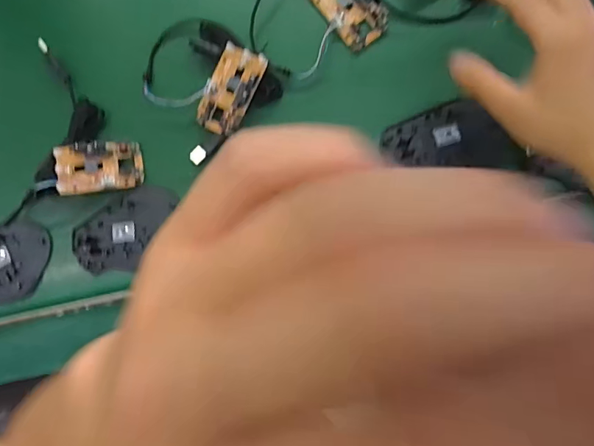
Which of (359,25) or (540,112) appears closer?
(540,112)

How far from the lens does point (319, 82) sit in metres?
0.44

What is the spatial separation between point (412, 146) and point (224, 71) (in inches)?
7.55

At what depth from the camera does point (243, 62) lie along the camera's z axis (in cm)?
42.2

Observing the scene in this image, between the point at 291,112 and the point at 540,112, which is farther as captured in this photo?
the point at 291,112

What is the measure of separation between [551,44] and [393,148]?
0.477 feet

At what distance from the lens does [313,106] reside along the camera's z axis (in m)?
0.43

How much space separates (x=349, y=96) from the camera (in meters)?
0.44

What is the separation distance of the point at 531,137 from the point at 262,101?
0.23 m

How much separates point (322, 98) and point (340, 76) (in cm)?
3.1

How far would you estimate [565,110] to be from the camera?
32.0 centimetres

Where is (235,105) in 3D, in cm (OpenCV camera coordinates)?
(-5.9, -11.2, 41.7)

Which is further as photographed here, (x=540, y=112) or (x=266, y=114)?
(x=266, y=114)

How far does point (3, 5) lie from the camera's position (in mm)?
473

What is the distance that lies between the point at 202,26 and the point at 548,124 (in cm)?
31.8

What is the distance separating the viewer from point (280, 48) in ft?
1.43

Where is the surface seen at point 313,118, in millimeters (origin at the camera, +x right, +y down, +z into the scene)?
(14, -101, 429)

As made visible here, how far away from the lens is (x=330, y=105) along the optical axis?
0.43 metres

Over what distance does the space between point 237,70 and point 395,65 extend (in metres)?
0.15

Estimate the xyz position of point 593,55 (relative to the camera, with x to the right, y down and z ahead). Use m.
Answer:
(0.194, -0.112, 0.314)

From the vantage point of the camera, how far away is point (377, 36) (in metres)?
0.44
